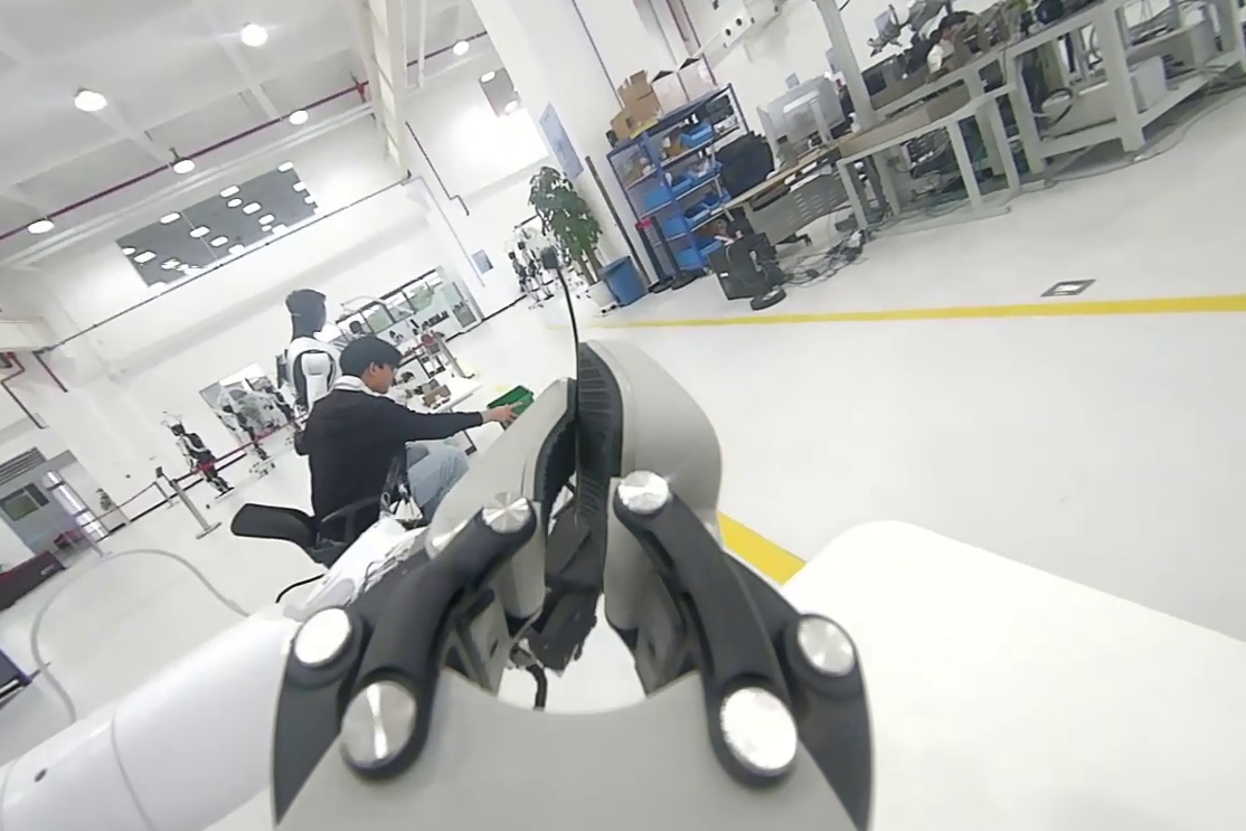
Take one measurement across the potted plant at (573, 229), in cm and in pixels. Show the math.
True size ~ 133.6 cm
Endpoints: (539, 171), (600, 275)
Apparent size = sqrt((600 - 539)**2 + (275 - 171)**2) = 121 px
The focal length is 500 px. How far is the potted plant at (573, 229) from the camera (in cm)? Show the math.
Distance from the camera = focal length * true size / apparent size = 500 * 133.6 / 121 = 552.1 cm
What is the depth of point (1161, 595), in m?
0.914
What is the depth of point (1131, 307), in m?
1.645
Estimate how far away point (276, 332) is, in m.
6.608
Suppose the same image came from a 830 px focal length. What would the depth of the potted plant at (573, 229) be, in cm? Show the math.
Distance from the camera = focal length * true size / apparent size = 830 * 133.6 / 121 = 916.4 cm
